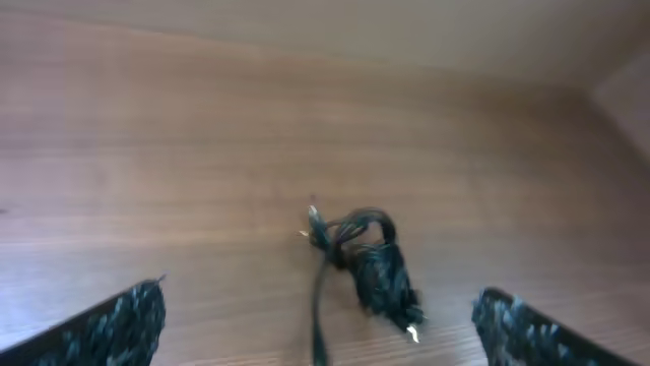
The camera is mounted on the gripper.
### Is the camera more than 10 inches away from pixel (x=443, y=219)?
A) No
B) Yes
B

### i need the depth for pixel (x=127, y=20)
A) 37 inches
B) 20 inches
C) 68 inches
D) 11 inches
B

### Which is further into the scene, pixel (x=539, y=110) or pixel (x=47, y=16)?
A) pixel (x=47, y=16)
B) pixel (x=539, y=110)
B

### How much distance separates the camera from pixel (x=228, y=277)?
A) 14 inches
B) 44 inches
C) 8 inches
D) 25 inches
A

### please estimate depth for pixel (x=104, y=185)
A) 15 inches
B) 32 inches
A

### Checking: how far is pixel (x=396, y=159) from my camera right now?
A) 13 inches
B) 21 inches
B

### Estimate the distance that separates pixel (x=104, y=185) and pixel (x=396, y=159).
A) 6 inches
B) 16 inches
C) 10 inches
B

